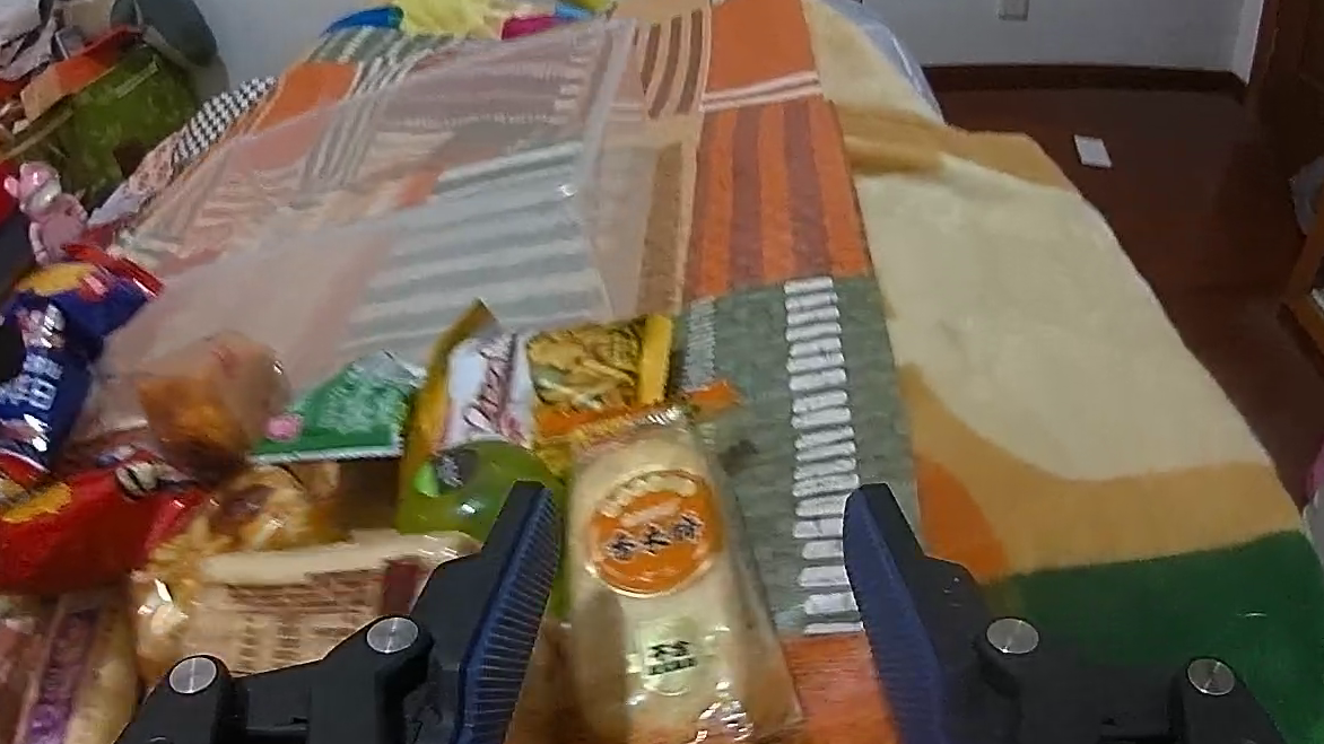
The orange label near (656,530) is approximately 2.9 cm in width.
The distance from the camera to the orange label near (656,530) is 14.4 cm.
